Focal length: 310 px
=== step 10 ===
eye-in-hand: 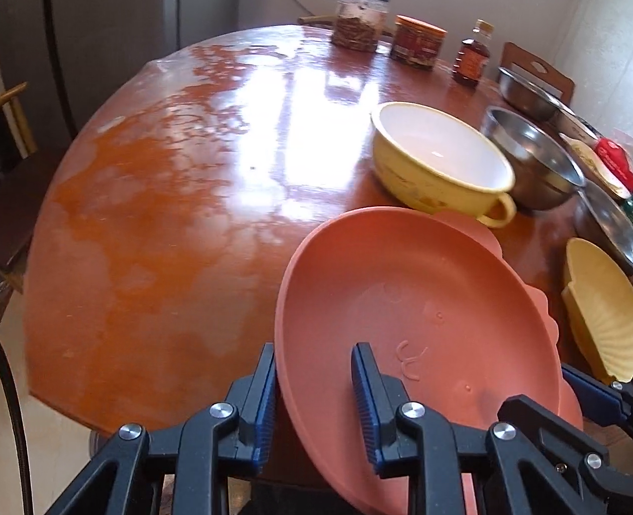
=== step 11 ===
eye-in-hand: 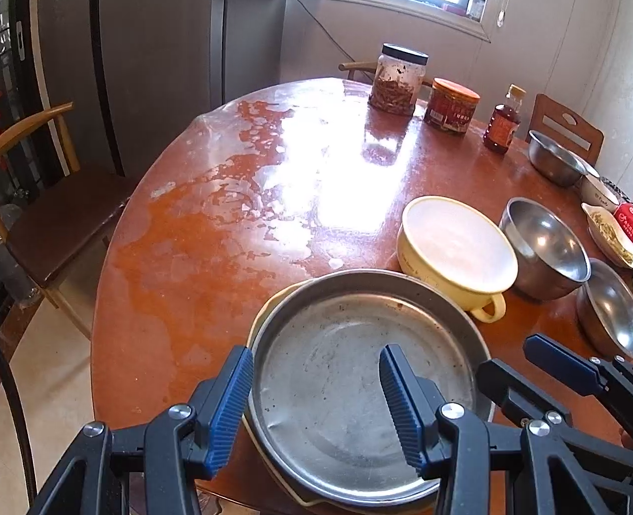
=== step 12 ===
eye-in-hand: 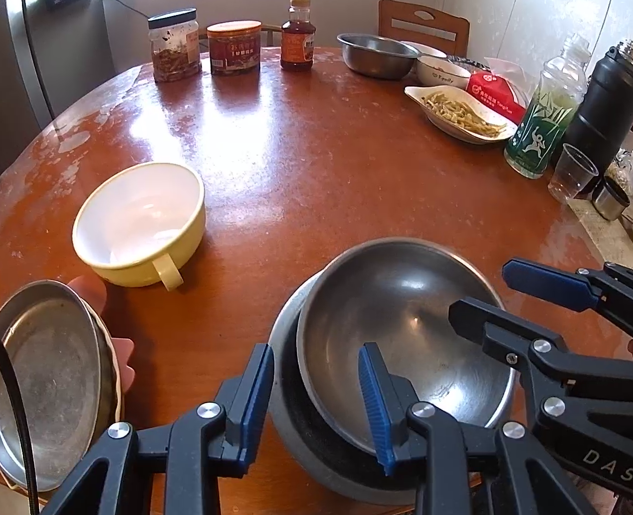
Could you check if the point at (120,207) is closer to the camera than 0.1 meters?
nope
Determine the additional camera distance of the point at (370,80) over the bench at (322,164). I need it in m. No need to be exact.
I'd say 0.18 meters.
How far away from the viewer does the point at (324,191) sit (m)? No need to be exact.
0.29 meters.
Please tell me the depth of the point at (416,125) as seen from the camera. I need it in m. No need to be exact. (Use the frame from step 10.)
It's roughly 0.24 meters from the lens.
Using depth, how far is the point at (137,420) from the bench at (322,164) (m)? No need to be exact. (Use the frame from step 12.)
Best guess: 0.29 meters.
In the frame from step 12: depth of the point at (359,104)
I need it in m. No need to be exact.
0.42 meters, roughly.
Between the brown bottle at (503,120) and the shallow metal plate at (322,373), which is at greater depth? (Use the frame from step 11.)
The brown bottle, I'd say.
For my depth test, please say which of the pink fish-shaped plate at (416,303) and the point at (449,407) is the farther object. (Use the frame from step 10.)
Farther: the pink fish-shaped plate at (416,303)
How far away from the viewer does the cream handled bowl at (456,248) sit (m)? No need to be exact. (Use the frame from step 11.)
The cream handled bowl at (456,248) sits about 0.28 meters away.
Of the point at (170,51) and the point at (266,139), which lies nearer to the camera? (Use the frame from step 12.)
The point at (266,139) is nearer.
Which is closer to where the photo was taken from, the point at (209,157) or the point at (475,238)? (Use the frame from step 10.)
The point at (475,238) is nearer the lens.
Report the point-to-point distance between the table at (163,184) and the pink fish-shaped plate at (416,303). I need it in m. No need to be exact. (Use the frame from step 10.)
Looks like 0.18 meters.
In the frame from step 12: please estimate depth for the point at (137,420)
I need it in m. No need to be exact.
Somewhere near 0.15 meters.
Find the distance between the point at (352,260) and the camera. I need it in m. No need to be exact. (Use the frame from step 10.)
Roughly 0.15 meters.
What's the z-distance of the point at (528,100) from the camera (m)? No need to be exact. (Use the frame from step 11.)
It's roughly 1.09 meters from the lens.
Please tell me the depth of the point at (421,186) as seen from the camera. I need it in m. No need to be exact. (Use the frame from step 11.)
Roughly 0.37 meters.
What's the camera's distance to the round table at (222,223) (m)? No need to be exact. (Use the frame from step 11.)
Looks like 0.28 meters.
